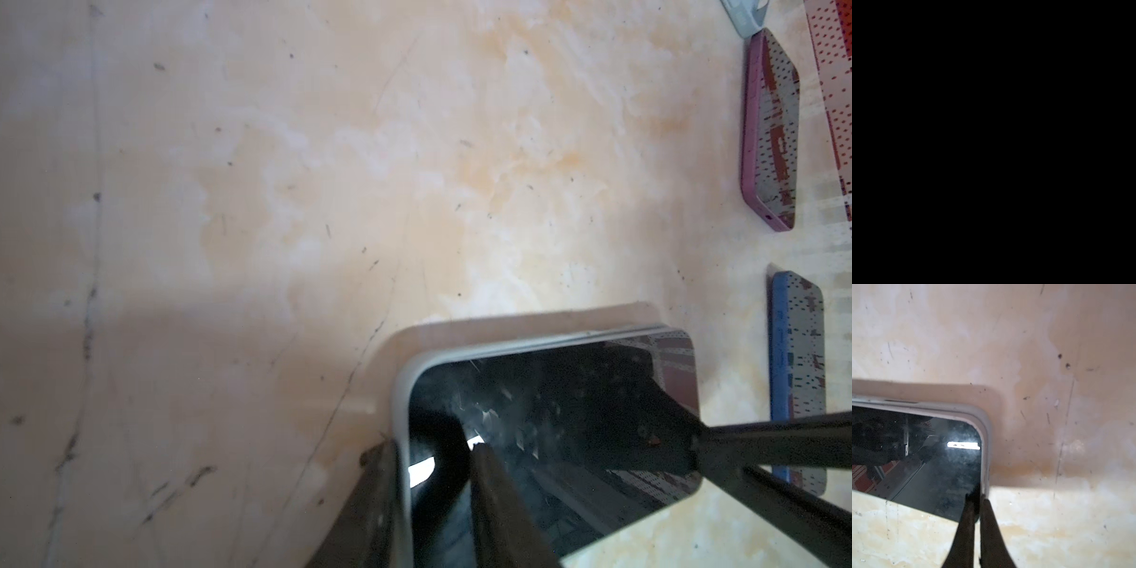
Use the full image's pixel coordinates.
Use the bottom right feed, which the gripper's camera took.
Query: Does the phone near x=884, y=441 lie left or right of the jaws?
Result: left
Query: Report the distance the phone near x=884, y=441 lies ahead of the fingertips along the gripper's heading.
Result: 2.4 cm
